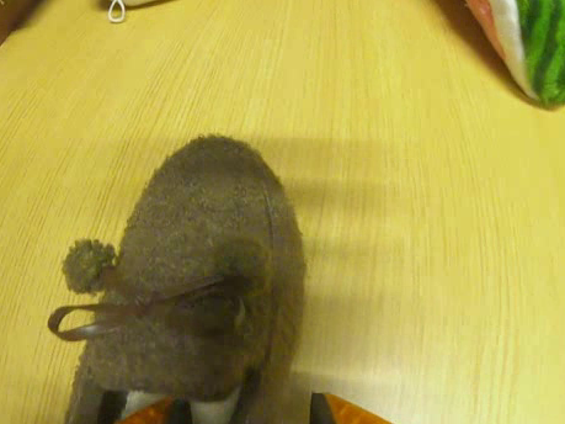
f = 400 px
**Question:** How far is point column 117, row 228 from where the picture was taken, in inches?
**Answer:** The camera is 8.7 inches from point column 117, row 228.

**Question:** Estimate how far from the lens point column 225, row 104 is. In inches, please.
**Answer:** About 10.6 inches from the camera.

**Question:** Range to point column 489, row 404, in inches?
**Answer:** Around 6.6 inches.

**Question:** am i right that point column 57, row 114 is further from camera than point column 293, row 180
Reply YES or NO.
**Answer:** YES

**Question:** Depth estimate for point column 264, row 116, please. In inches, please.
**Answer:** That's 10.3 inches.

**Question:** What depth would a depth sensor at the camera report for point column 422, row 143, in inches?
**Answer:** Point column 422, row 143 sits about 9.8 inches away.

